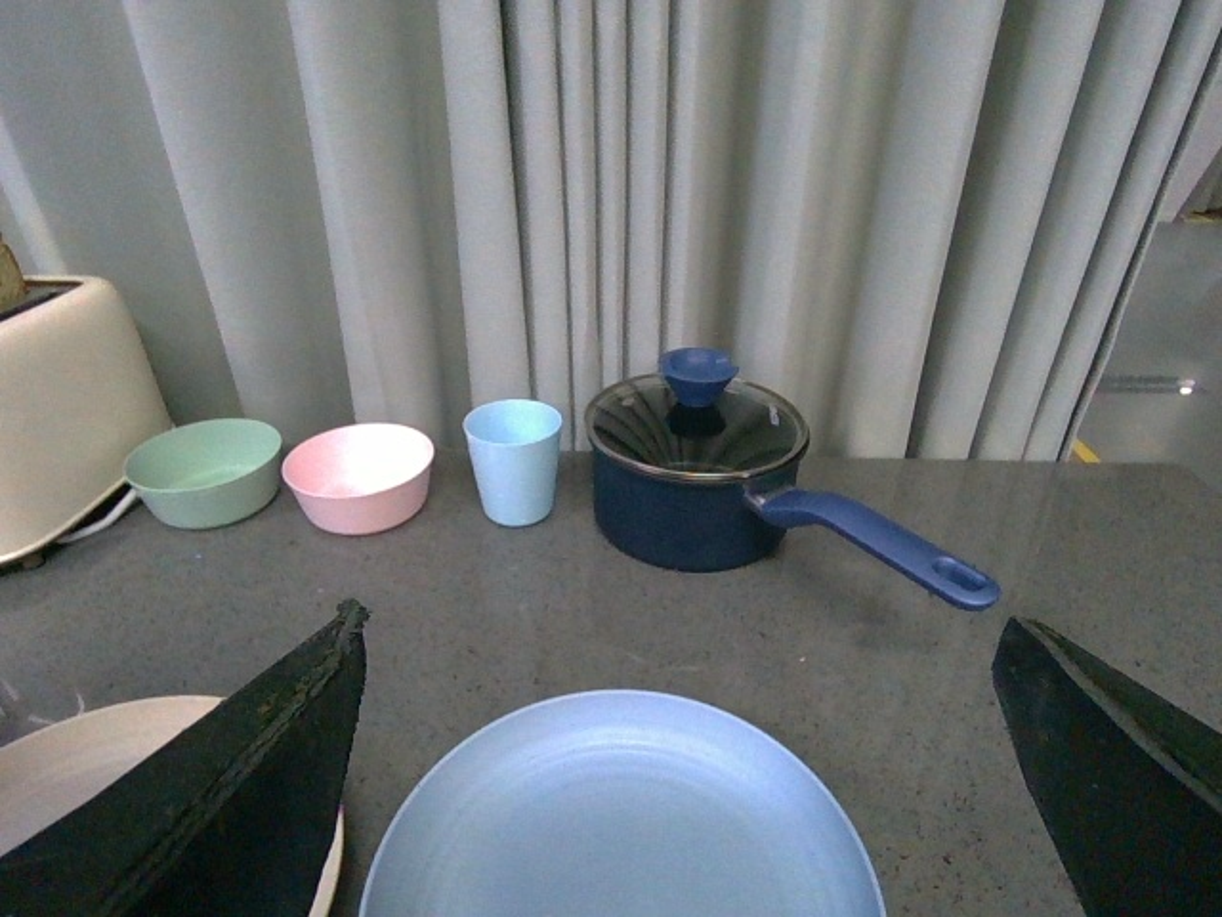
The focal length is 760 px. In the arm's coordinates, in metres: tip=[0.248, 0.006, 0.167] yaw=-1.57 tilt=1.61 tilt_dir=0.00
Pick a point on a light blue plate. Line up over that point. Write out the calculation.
Light blue plate: at (619, 812)
Going straight down, the gripper lands: below the picture
Error right in the picture ≈ -0.012 m
Error up in the picture ≈ 0.181 m
Picture right, in the arm's axes = (cos(yaw), sin(yaw)) = (cos(-1.57), sin(-1.57)) = (0.001, -1.000)
Picture up, in the arm's axes = (-sin(yaw), cos(yaw)) = (1.000, 0.001)
Move = error right × picture right + error up × picture up = -0.012 × (0.001, -1.000) + 0.181 × (1.000, 0.001) = (0.181, 0.012) m
Goal = tip + move = (0.248, 0.006) + (0.181, 0.012) = (0.429, 0.018) m
Length of the move = √(0.181² + 0.012²) = 0.181 m
Lined up before the move (within 0.02 m)? 0.181 ≥ 0.02, so no
